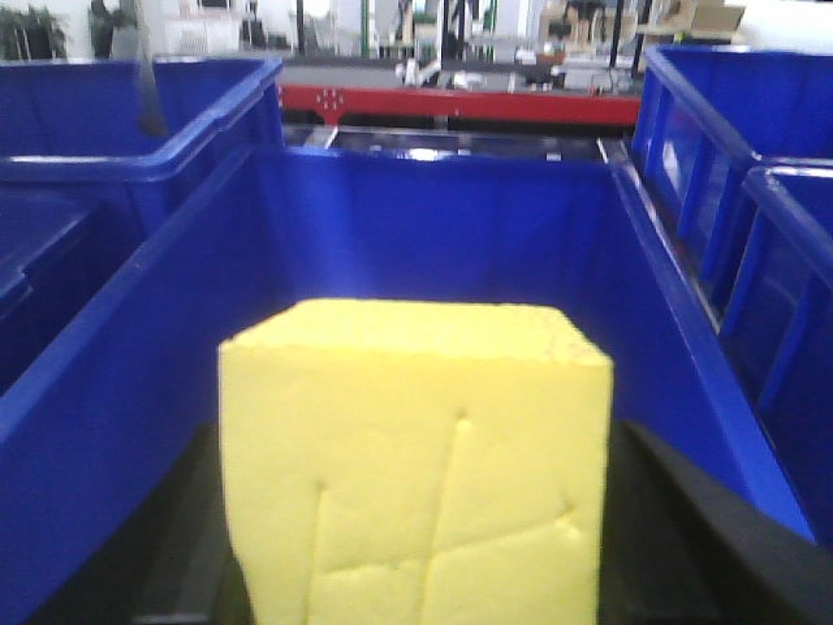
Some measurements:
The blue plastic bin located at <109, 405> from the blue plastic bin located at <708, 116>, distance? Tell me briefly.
606 millimeters or so.
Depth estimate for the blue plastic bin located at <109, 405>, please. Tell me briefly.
366 millimeters from the camera.
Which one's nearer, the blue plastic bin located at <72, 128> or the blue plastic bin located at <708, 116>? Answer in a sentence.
Pretty sure it's the blue plastic bin located at <708, 116>.
